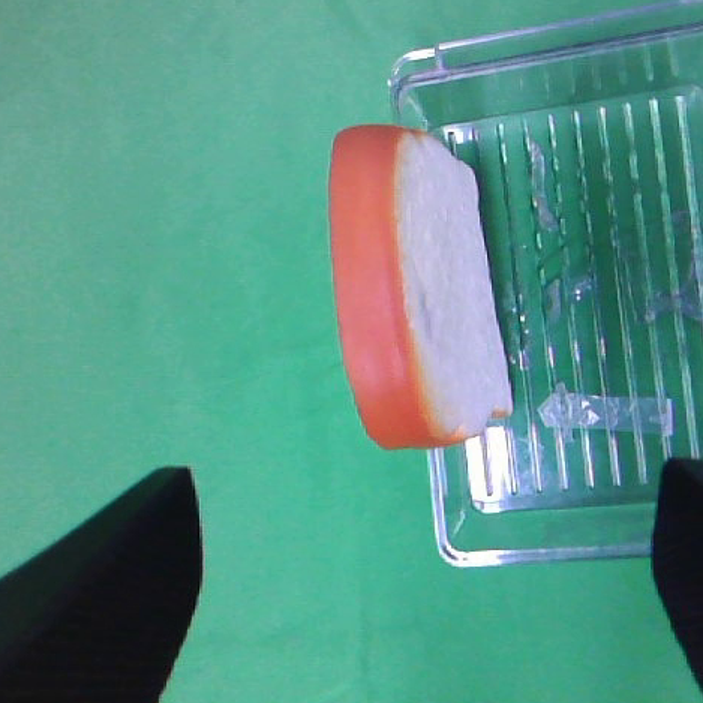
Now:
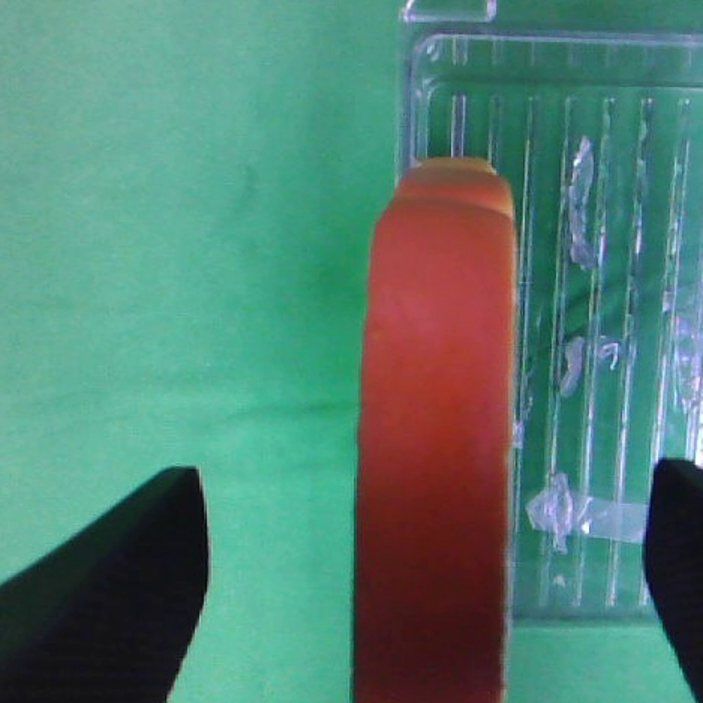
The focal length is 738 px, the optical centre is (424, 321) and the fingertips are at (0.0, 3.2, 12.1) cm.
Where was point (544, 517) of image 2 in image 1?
[553, 416]
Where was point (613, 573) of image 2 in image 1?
[614, 456]
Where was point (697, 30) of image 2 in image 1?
[587, 43]
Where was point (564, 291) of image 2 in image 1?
[541, 250]
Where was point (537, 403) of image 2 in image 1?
[535, 334]
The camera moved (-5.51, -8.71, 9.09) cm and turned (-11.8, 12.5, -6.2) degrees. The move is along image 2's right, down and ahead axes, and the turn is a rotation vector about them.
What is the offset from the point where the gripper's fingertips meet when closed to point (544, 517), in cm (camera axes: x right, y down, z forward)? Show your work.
In image 1: (553, 416)
Lens distortion: small
With the camera's turn undone = (553, 416) rotated by (11.8, -12.5, 6.2) degrees = (388, 267)
Shift in y = 267 − 517 = -250 px
Pixels from centre = 267 − 321 = -54 px
Depth = (focal length × move down − pixels from centre × move ahead) ÷ shift = (738 × (-8.71) − (-54) × 9.09) ÷ (-250) = (-6427.98 − (-490.86)) ÷ (-250) = -5937.12 ÷ (-250) = 23.7 cm
Right of the camera = (x − centre x) × depth ÷ focal length = (544 − 424) × 23.7 ÷ 738 = 3.9 cm
Down from the camera = (y − centre y) × depth ÷ focal length = (517 − 321) × 23.7 ÷ 738 = 6.3 cm
Offset = (right, down, depth) − fingertips = (3.9, 6.3, 23.7) − (0.0, 3.2, 12.1) = (3.9, 3.1, 11.6) cm
If I closed now, would that point be between the fingertips? no
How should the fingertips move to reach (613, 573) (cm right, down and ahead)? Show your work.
In image 1: (614, 456)
Lens distortion: small
With the camera's turn undone = (614, 456) rotated by (11.8, -12.5, 6.2) degrees = (440, 311)
Shift in y = 311 − 573 = -262 px
Pixels from centre = 311 − 321 = -10 px
Depth = (focal length × move down − pixels from centre × move ahead) ÷ shift = (738 × (-8.71) − (-10) × 9.09) ÷ (-262) = (-6427.98 − (-90.9)) ÷ (-262) = -6337.08 ÷ (-262) = 24.2 cm
Right of the camera = (x − centre x) × depth ÷ focal length = (613 − 424) × 24.2 ÷ 738 = 6.2 cm
Down from the camera = (y − centre y) × depth ÷ focal length = (573 − 321) × 24.2 ÷ 738 = 8.3 cm
Offset = (right, down, depth) − fingertips = (6.2, 8.3, 24.2) − (0.0, 3.2, 12.1) = (6.2, 5.1, 12.1) cm
If I closed now, would that point be between the fingertips? no
